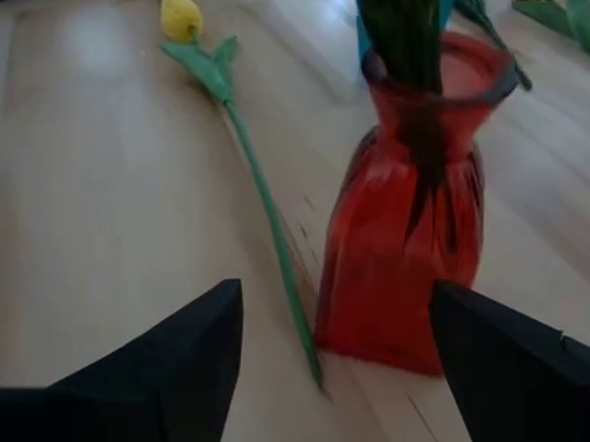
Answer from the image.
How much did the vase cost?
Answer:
The photo can't show that.
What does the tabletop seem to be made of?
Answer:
It seems to be made of wood.
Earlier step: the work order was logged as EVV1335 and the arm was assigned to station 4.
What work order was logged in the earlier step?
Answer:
The work order logged was EVV1335.
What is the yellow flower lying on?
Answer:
The yellow flower is lying on the table.
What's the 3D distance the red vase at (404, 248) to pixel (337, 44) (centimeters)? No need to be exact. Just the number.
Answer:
27
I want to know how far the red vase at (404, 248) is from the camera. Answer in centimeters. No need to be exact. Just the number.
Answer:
13
